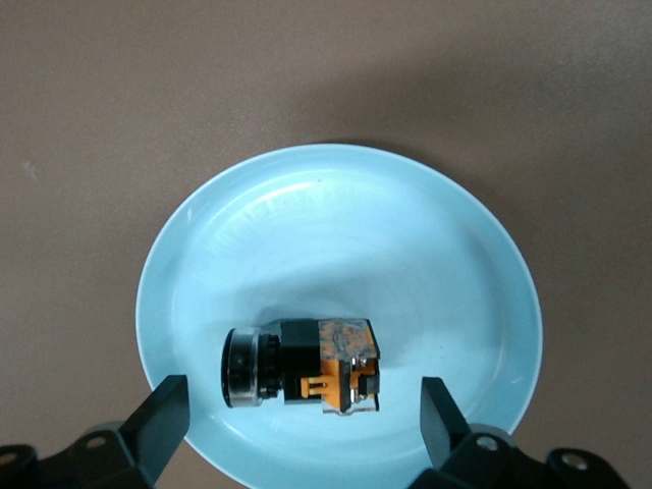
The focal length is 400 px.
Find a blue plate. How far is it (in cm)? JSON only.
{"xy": [316, 229], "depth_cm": 17.8}
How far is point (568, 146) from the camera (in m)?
0.163
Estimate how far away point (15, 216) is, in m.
0.200
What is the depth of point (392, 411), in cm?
20.2
